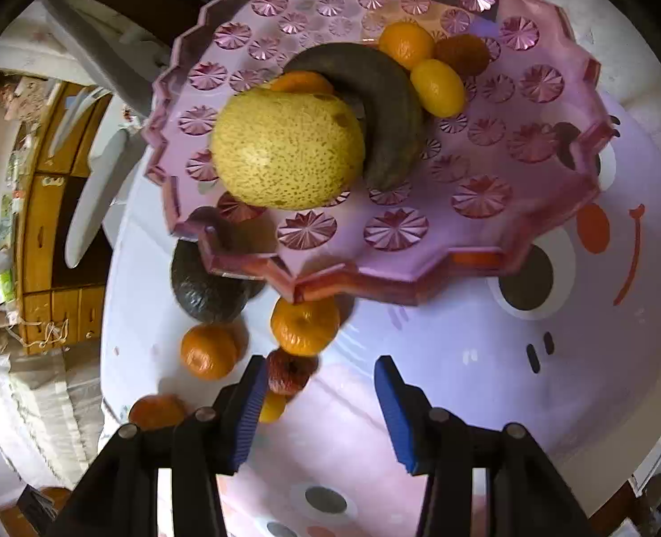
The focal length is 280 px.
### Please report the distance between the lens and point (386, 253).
about 4.1 in

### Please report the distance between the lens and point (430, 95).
about 4.8 in

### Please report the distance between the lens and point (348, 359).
about 6.8 in

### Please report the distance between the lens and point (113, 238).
about 23.2 in

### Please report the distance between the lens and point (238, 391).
about 3.4 in

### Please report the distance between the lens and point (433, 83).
about 4.6 in

